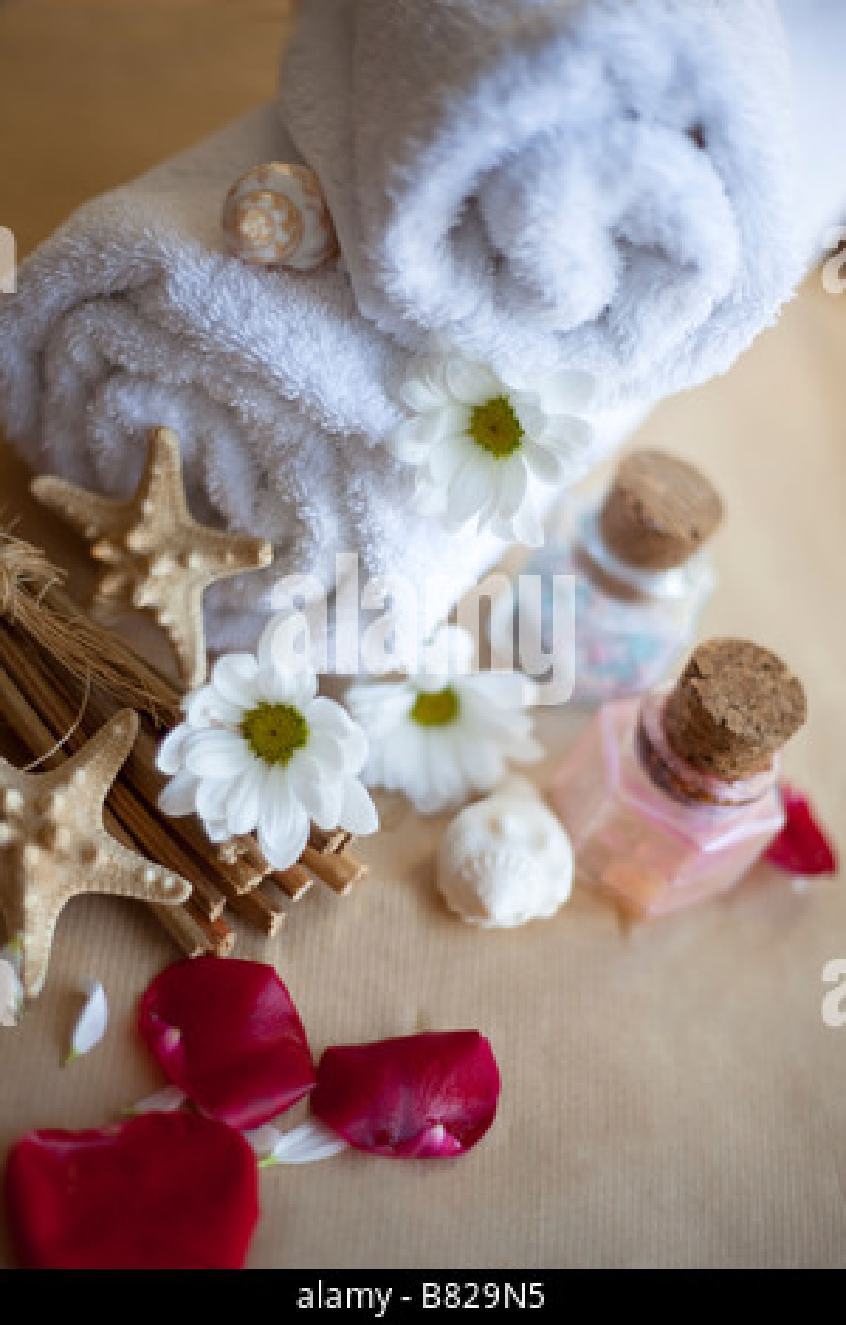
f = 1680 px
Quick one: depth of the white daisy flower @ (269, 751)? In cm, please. 34.6cm.
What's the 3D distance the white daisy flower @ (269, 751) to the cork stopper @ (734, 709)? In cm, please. 10.1cm.
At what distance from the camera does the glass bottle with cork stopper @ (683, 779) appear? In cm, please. 38.0cm.
